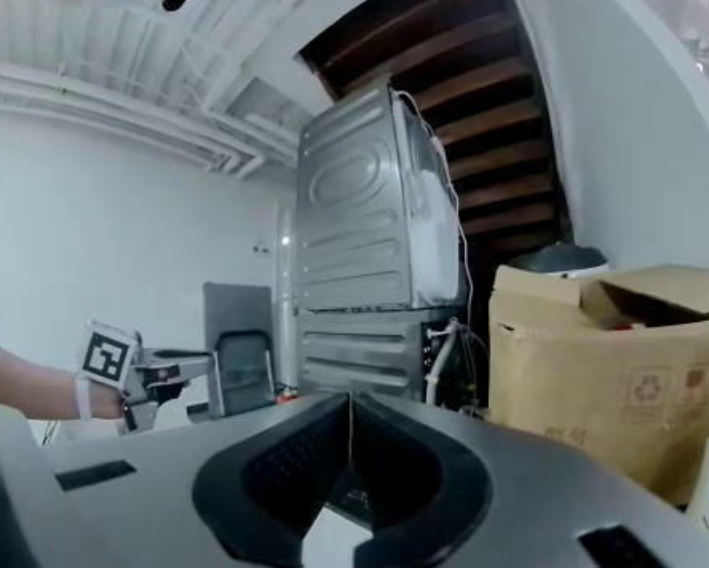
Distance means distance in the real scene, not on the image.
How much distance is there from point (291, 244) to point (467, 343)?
6.682 ft

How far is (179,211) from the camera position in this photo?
168.9 cm

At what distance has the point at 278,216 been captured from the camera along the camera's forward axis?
241.3 centimetres

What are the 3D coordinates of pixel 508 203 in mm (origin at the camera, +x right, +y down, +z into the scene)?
(1199, -619, 1616)

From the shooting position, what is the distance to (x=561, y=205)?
146.3 cm

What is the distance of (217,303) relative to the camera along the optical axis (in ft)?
5.793

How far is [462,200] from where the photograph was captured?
5.651ft

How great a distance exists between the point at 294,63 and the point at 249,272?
5.594 feet

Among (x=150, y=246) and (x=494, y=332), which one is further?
(x=150, y=246)

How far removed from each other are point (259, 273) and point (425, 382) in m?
1.968

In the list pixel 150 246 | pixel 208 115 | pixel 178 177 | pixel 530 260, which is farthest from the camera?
pixel 178 177

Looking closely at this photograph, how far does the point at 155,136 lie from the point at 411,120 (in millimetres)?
1986

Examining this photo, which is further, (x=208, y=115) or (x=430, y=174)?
(x=208, y=115)

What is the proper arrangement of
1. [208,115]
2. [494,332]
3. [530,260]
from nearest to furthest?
1. [494,332]
2. [530,260]
3. [208,115]

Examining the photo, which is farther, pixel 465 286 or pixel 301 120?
pixel 301 120

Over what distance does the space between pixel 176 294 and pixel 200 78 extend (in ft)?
5.390

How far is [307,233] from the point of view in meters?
0.878

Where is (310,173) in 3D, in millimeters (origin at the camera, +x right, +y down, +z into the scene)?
(-176, -437, 888)

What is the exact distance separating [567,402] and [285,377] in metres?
2.268

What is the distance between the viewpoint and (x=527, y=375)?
0.249 metres

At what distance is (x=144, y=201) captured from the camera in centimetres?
147.8

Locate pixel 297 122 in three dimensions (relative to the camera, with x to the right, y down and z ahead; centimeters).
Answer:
(-47.2, -131.8, 170.6)

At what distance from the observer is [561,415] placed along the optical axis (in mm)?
217
